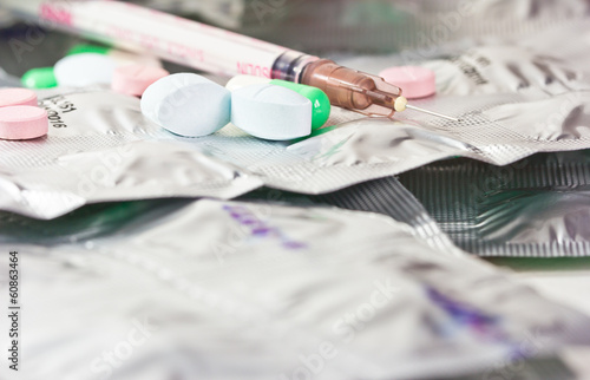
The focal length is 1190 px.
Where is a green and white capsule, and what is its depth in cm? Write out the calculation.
Position in the image: (297, 87)
Edge pixels: (234, 77), (329, 109)
Size in pixels = √((329 - 234)² + (109 - 77)²) = 100 px
Physical size ≈ 1.7 cm
Distance = focal length × physical size / size in pixels = 1190 × 1.7 / 100 = 20.2 cm
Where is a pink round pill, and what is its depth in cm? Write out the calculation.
Position in the image: (136, 78)
Edge pixels: (112, 84), (168, 72)
Size in pixels = √((168 - 112)² + (84 - 72)²) = 57 px
Physical size ≈ 1.0 cm
Distance = focal length × physical size / size in pixels = 1190 × 1.0 / 57 = 20.9 cm
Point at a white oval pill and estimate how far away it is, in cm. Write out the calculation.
Position in the image: (188, 104)
Edge pixels: (142, 99), (230, 111)
Size in pixels = √((230 - 142)² + (111 - 99)²) = 89 px
Physical size ≈ 1.5 cm
Distance = focal length × physical size / size in pixels = 1190 × 1.5 / 89 = 20.1 cm
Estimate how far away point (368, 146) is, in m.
0.187
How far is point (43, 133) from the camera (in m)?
0.195
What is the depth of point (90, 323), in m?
0.156
